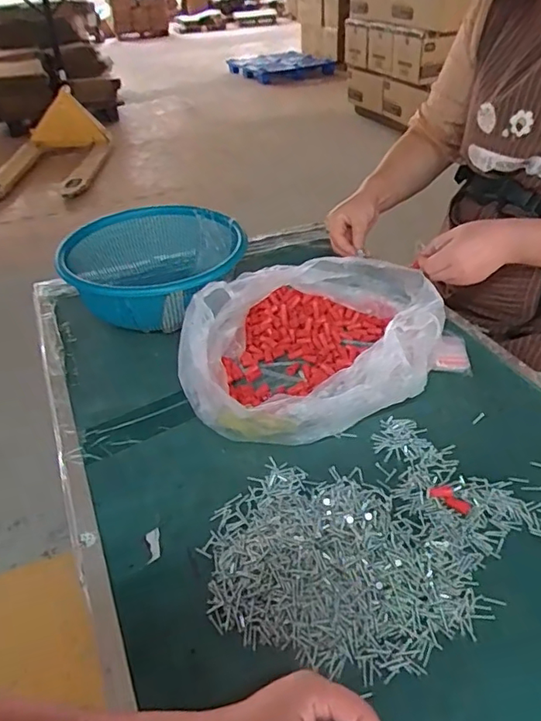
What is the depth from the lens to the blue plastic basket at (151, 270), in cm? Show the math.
Opposite edges: (54, 258), (242, 256)
Physical size across the view ≈ 31.0 cm
Apparent size = √((242 − 54)² + (258 − 256)²) = 188 px
Focal length ≈ 540 px
Distance = focal length × physical size / apparent size = 540 × 31.0 / 188 = 89.0 cm
